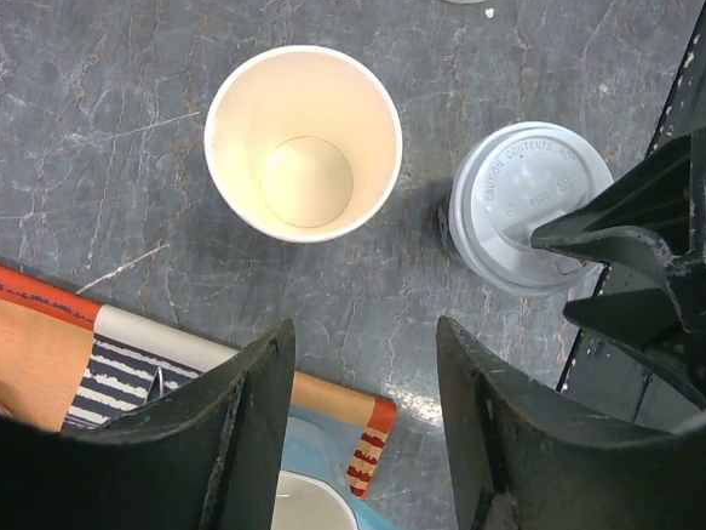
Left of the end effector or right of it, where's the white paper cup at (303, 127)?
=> left
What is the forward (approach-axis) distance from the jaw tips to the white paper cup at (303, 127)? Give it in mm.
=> 178
